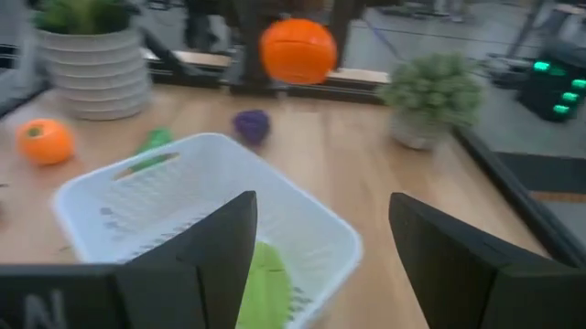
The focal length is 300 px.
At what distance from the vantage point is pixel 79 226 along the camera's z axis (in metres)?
0.222

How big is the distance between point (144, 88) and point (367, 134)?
0.376 m

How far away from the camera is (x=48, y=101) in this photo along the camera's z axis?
0.484 metres

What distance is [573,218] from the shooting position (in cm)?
171.1

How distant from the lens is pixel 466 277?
0.215 ft

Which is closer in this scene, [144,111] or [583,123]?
[144,111]

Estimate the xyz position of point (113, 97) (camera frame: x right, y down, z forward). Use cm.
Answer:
(-26.5, -9.7, 43.6)

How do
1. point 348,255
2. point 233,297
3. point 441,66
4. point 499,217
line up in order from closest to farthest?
point 233,297 → point 348,255 → point 499,217 → point 441,66

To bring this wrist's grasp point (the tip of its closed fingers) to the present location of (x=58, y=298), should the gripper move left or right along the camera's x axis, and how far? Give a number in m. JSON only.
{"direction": "left", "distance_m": 0.037}

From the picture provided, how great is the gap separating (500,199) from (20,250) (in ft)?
1.804

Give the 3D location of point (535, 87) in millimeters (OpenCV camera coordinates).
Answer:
(2461, -760, 2960)

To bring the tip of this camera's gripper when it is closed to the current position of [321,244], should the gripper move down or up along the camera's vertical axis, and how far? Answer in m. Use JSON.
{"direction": "down", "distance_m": 0.050}

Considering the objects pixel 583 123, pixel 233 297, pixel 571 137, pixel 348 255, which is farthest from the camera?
pixel 583 123

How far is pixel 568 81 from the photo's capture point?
2.658 m

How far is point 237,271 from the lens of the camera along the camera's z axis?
0.086m

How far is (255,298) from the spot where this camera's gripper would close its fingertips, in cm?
14.6

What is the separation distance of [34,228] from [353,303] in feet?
1.038

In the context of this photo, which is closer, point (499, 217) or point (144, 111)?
point (499, 217)

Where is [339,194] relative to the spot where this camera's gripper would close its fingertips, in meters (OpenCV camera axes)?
(0.049, 0.022, 0.268)

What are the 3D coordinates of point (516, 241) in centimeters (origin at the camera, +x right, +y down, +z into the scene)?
(26.3, 9.3, 34.2)

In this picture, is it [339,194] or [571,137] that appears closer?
[339,194]

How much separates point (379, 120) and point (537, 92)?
3.361m

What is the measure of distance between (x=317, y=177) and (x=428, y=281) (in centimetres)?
32.1

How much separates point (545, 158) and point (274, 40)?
9.089 ft

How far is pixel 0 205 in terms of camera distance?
30.6 cm

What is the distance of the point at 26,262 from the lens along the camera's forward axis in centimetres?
26.0

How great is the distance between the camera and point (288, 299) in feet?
0.736
